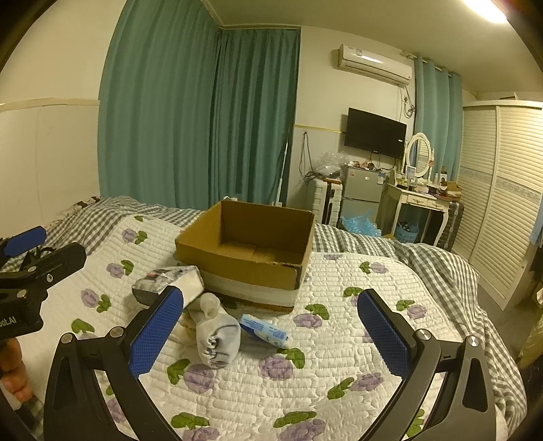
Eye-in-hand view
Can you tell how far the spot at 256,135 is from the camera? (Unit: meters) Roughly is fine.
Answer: 2.11 m
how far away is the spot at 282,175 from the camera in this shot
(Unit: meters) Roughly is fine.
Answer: 2.24 m
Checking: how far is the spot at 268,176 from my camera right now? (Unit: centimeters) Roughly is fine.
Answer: 229 cm
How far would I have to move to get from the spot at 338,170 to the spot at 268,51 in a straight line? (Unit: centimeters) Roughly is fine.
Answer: 158 cm
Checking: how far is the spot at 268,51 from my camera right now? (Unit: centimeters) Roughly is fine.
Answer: 172 cm
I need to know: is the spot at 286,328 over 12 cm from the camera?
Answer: yes
